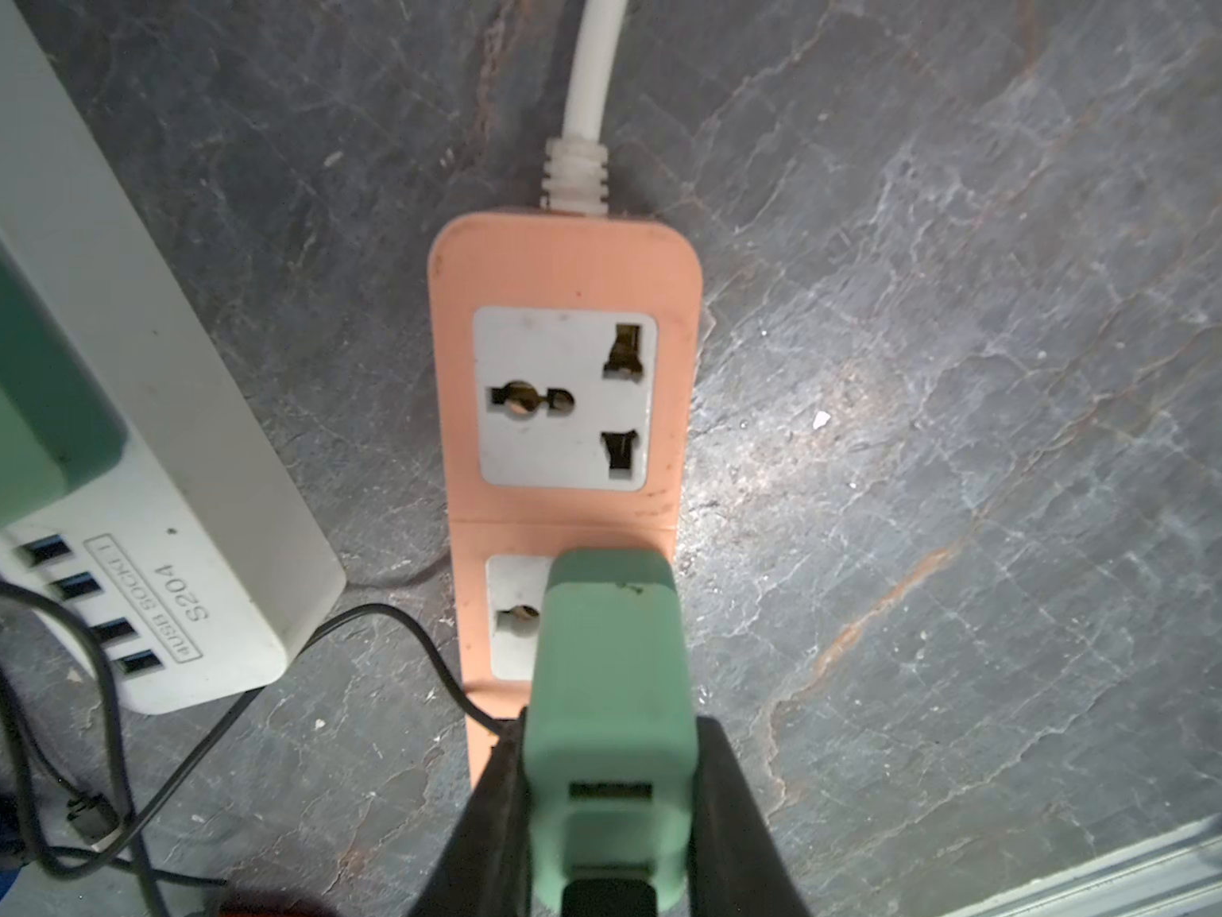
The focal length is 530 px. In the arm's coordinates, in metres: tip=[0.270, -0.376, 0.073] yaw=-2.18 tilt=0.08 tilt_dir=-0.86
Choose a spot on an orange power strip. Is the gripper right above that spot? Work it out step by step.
Orange power strip: pixel (565, 264)
Where the gripper would land: (609, 764)
Offset right in the picture: about -0.007 m
Offset up in the picture: about 0.077 m
Picture right, in the arm's axes = (cos(yaw), sin(yaw)) = (cos(-2.18), sin(-2.18)) = (-0.572, -0.820)
Picture up, in the arm's axes = (-sin(yaw), cos(yaw)) = (0.820, -0.572)
Move = offset right * picture right + offset up * picture up = -0.007 * (-0.572, -0.820) + 0.077 * (0.820, -0.572) = (0.067, -0.038) m
Goal = tip + move = (0.270, -0.376) + (0.067, -0.038) = (0.337, -0.414) m
Length of the move = sqrt(0.067^2 + (-0.038)^2) = 0.077 m
Lined up (within 0.02 m)? 0.077 >= 0.02, so no
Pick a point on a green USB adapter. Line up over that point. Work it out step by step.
Green USB adapter: pixel (612, 661)
Where the gripper would land: (609, 764)
Offset right in the picture: about 0.001 m
Offset up in the picture: about 0.020 m
Picture right, in the arm's axes = (cos(yaw), sin(yaw)) = (cos(-2.18), sin(-2.18)) = (-0.572, -0.820)
Picture up, in the arm's axes = (-sin(yaw), cos(yaw)) = (0.820, -0.572)
Move = offset right * picture right + offset up * picture up = 0.001 * (-0.572, -0.820) + 0.020 * (0.820, -0.572) = (0.016, -0.012) m
Goal = tip + move = (0.270, -0.376) + (0.016, -0.012) = (0.286, -0.388) m
Length of the move = sqrt(0.016^2 + (-0.012)^2) = 0.02000 m
Lined up before the move (within 0.02 m)? 0.02000 >= 0.02, so no
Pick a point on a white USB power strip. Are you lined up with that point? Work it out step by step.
White USB power strip: pixel (187, 527)
Where the gripper would land: (609, 764)
Offset right in the picture: about -0.087 m
Offset up in the picture: about 0.030 m
Picture right, in the arm's axes = (cos(yaw), sin(yaw)) = (cos(-2.18), sin(-2.18)) = (-0.572, -0.820)
Picture up, in the arm's axes = (-sin(yaw), cos(yaw)) = (0.820, -0.572)
Move = offset right * picture right + offset up * picture up = -0.087 * (-0.572, -0.820) + 0.030 * (0.820, -0.572) = (0.074, 0.054) m
Goal = tip + move = (0.270, -0.376) + (0.074, 0.054) = (0.344, -0.322) m
Length of the move = sqrt(0.074^2 + 0.054^2) = 0.092 m
Lined up (within 0.02 m)? 0.092 >= 0.02, so no
